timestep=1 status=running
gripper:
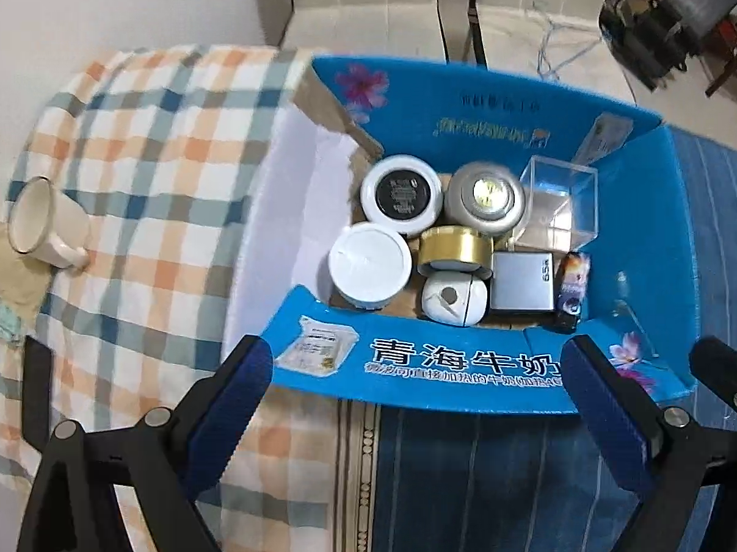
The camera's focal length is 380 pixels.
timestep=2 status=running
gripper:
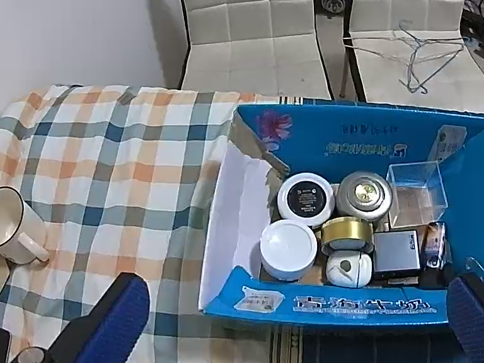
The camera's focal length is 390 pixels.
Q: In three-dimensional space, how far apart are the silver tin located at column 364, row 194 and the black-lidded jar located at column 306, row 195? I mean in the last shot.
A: About 2.9 in.
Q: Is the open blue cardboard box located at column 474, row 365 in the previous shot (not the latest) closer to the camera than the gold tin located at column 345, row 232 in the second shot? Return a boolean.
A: True
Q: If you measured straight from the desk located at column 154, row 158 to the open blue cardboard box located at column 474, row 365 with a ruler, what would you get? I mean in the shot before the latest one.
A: About 16.2 in.
